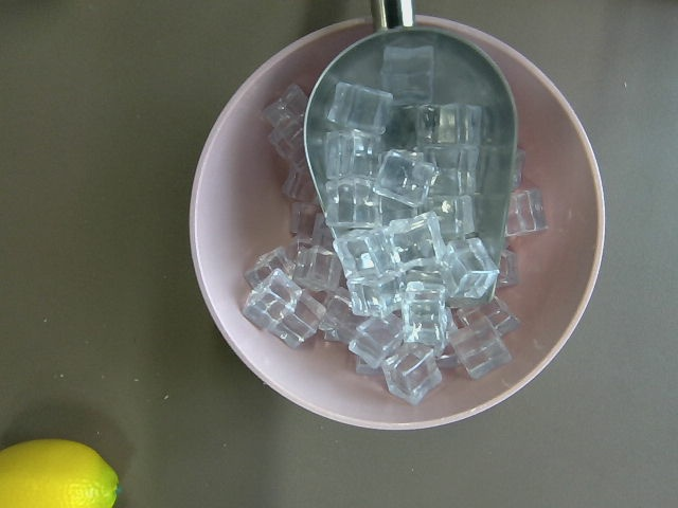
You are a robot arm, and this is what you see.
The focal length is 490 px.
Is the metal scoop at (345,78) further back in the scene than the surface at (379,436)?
no
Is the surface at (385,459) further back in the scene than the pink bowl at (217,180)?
yes
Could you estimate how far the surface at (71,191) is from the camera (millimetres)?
about 331 millimetres
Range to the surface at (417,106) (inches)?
about 9.5 inches
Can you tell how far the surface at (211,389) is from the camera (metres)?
about 0.340 metres
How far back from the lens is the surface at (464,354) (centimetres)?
about 26.3 centimetres
